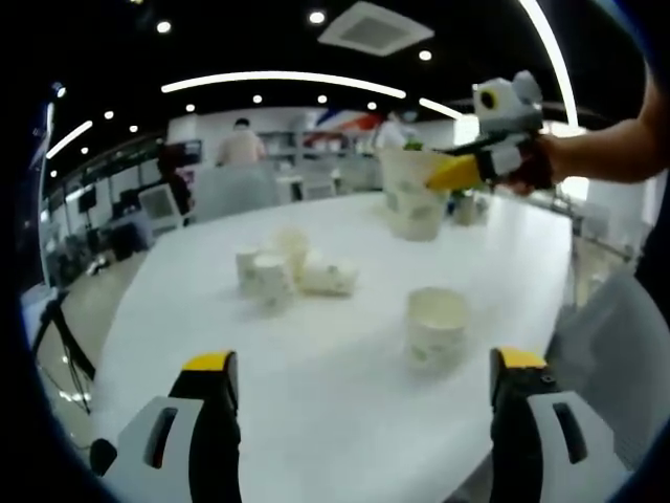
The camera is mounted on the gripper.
[INFO] cup pixel: [416, 195]
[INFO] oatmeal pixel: not found
